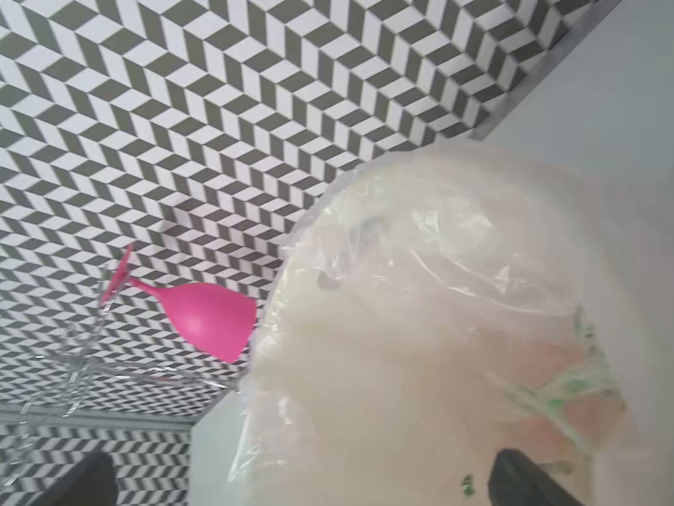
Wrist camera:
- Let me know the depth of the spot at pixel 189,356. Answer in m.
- 0.719 metres, roughly.
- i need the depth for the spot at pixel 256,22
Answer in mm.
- I'd say 318 millimetres.
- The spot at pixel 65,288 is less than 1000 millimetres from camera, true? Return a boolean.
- true
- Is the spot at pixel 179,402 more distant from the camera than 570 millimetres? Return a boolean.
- true
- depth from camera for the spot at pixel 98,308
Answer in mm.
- 562 millimetres, roughly.
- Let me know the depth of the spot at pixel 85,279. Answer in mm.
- It's 504 millimetres away.
